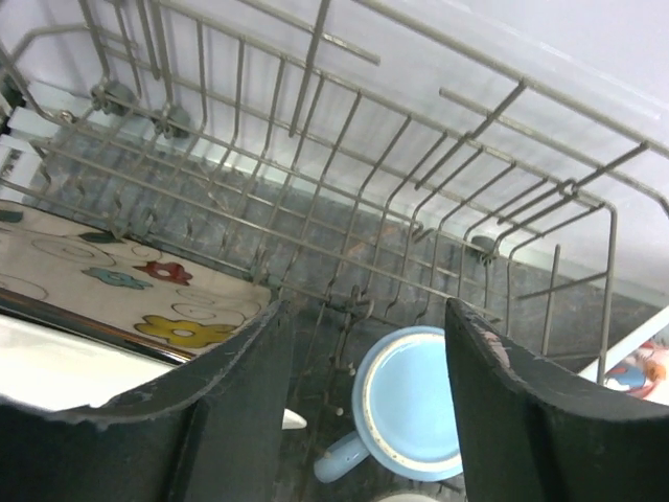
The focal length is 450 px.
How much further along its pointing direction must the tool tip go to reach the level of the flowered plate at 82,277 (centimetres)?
About 6.5 centimetres
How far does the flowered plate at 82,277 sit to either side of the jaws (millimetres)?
Left by 156 millimetres
